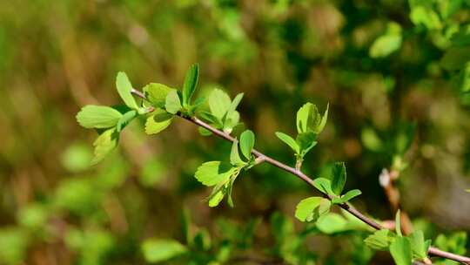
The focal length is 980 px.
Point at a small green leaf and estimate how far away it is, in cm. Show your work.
Position in the image: (97, 117)
Edge pixels: (77, 117), (121, 116)
Span in the image = sqrt((121 - 77)^2 + (117 - 116)^2) = 44 px
True span: about 1.9 cm
Depth = focal length * true span / span in the image = 980 * 1.9 / 44 = 42.3 cm
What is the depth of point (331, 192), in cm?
41.3
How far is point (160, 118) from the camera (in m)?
0.421
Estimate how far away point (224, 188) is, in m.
0.416
